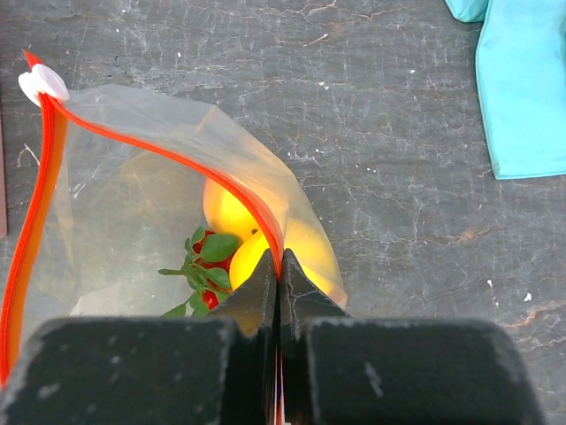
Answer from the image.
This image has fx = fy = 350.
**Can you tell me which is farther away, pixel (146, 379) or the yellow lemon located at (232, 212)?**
the yellow lemon located at (232, 212)

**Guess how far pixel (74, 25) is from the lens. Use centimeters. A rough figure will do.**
37 centimeters

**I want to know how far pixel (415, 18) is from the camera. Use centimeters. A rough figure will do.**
41 centimeters

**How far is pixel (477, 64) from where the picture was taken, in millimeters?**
401 millimeters

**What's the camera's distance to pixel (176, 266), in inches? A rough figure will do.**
14 inches

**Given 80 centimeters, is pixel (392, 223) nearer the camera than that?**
yes

